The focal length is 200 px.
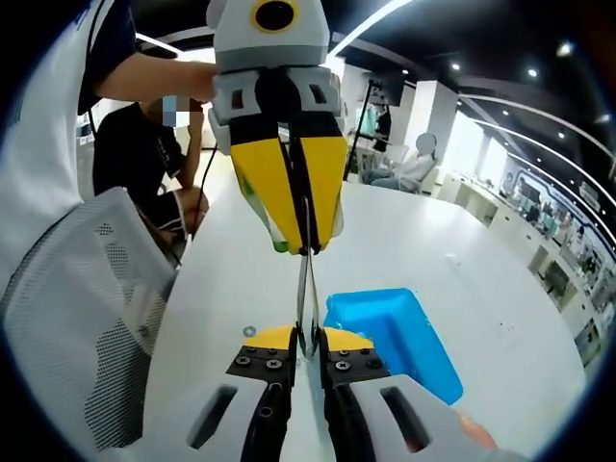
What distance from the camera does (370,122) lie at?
1652 mm

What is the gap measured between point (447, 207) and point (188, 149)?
1.183 m

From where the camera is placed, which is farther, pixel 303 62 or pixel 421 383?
pixel 421 383

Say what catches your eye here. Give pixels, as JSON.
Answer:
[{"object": "tweezers", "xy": [306, 290]}]

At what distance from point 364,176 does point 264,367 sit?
231.2 centimetres

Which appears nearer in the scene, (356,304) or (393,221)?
(356,304)

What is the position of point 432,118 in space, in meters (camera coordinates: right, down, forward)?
(2.439, -2.328, 3.024)

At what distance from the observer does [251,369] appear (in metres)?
0.066

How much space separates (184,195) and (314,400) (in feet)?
2.833

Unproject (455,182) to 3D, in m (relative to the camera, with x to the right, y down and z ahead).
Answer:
(2.219, -0.812, 2.452)

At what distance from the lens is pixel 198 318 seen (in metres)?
0.211

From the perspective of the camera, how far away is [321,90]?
3.90 inches

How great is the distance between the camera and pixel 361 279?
1.073 ft

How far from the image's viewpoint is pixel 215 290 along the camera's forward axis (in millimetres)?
254

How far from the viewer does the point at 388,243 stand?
43.8 cm

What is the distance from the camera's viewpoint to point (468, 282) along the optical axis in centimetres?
35.9

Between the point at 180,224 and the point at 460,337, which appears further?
the point at 180,224
